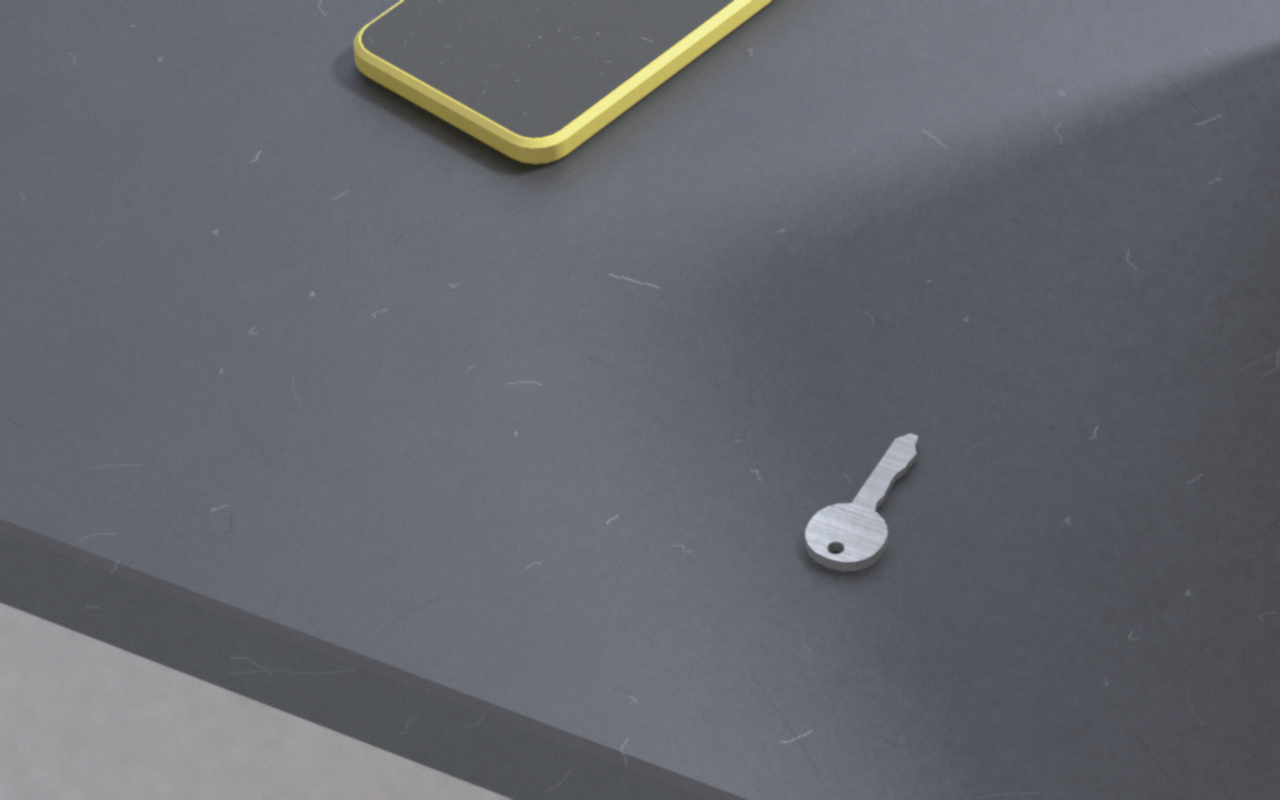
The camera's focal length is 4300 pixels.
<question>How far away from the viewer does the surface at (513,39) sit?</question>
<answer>It's roughly 110.0 centimetres from the lens.</answer>
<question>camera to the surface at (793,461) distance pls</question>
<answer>I'd estimate 99.7 centimetres.</answer>
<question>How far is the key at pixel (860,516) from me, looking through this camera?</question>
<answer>The camera is 97.9 centimetres from the key at pixel (860,516).</answer>
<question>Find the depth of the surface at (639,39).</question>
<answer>Roughly 109.8 centimetres.</answer>
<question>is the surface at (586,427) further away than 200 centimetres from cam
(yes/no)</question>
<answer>No.</answer>
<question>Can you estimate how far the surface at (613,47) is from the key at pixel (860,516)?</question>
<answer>It comes to 17.5 centimetres.</answer>
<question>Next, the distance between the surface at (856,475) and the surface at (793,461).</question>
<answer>Around 1.5 centimetres.</answer>
